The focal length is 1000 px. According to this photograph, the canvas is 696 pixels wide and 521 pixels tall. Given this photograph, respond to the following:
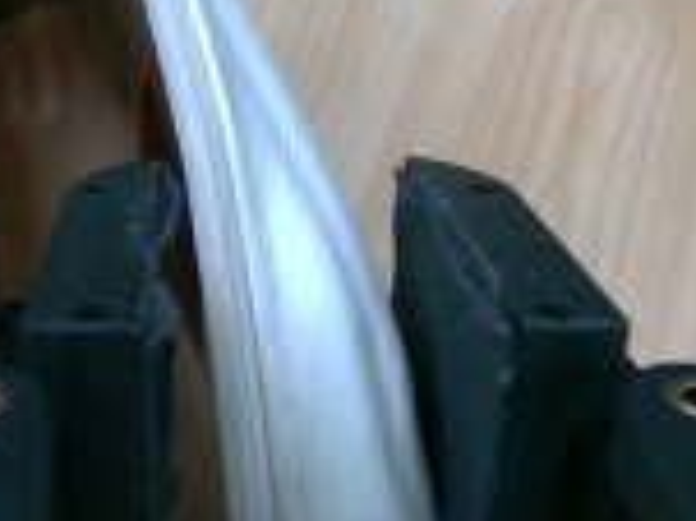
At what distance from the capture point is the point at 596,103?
0.23m

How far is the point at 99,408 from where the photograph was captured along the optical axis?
78 millimetres

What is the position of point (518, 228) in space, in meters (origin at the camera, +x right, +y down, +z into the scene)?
(0.016, -0.003, 0.097)

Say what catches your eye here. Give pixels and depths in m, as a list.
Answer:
- white pouch [288, 481]: 0.090 m

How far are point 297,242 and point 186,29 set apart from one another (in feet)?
0.09

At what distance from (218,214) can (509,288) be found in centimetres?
2.9

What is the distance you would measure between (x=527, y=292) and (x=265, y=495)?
29 millimetres

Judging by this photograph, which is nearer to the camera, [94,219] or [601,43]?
[94,219]

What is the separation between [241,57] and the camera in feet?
0.34

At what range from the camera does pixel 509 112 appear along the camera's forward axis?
0.23 m

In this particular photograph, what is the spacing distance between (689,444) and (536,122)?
161 mm

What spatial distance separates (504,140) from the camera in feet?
0.74

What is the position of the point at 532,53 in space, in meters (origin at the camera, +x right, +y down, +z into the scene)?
(0.041, -0.048, 0.239)

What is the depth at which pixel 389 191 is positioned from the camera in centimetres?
22.0

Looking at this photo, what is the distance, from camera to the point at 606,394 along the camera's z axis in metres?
0.08

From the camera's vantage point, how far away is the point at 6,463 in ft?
0.21
